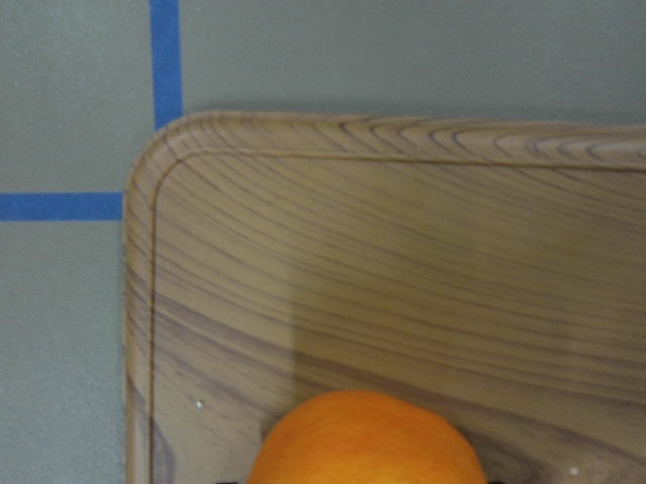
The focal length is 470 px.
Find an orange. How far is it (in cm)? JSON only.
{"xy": [348, 436], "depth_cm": 11.7}
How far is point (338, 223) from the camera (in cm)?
14.6
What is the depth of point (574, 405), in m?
0.145
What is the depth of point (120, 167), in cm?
16.4
